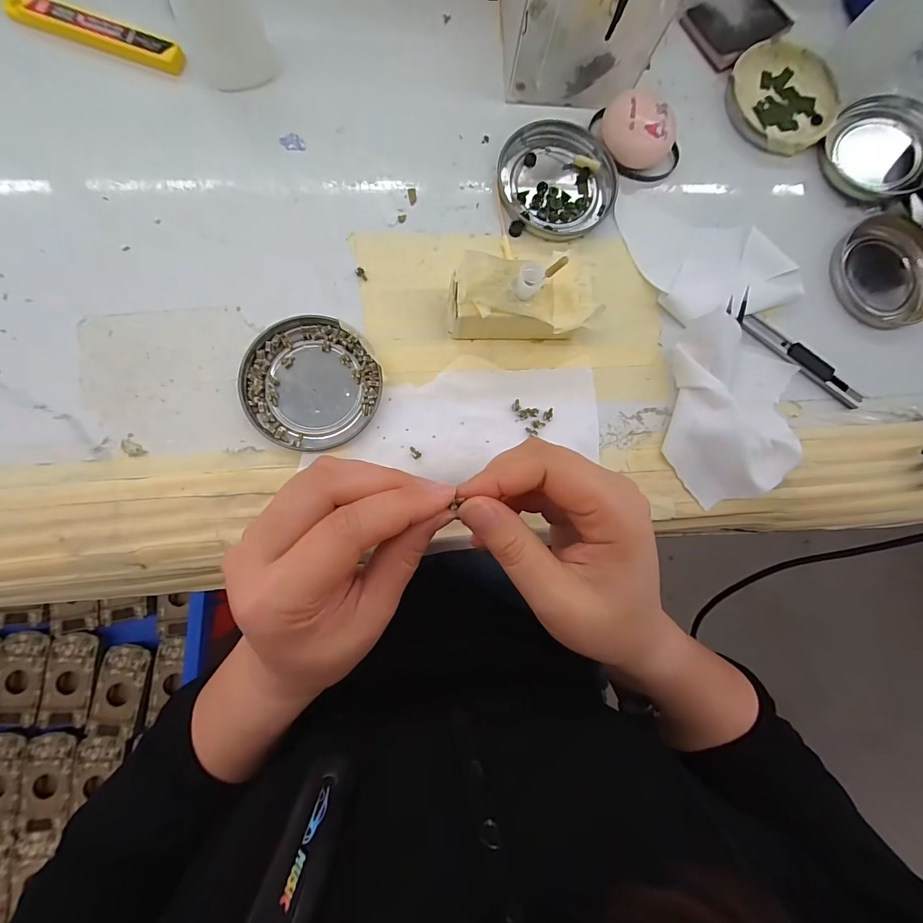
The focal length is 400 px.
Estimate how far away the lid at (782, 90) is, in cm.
28.9
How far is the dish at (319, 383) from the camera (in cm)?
24.1
